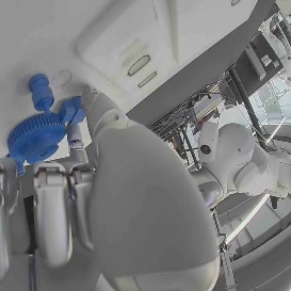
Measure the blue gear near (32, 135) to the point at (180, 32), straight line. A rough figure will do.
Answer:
0.15 meters
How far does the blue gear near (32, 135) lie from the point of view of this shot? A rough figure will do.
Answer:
0.09 meters
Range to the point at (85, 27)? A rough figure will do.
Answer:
0.07 meters
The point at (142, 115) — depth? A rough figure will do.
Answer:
0.33 meters
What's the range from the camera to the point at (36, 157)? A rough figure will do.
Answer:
0.11 meters
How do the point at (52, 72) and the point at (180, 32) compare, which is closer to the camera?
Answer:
The point at (52, 72)
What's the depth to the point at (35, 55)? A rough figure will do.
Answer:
0.06 meters
